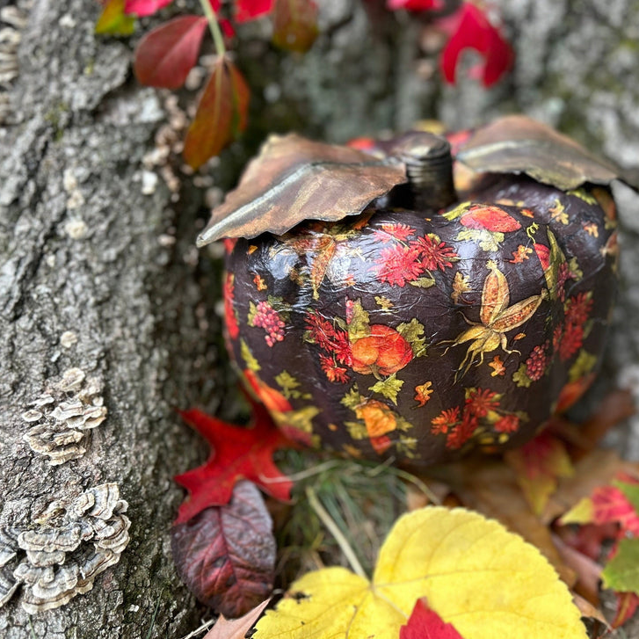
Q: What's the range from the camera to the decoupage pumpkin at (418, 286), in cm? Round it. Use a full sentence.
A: Relative to the camera, the decoupage pumpkin at (418, 286) sits at a depth of 36 cm.
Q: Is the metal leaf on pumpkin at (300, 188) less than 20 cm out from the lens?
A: no
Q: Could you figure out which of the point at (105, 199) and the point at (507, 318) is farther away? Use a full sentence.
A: Given the point at (105, 199) and the point at (507, 318), the farther one from the lens is the point at (105, 199).
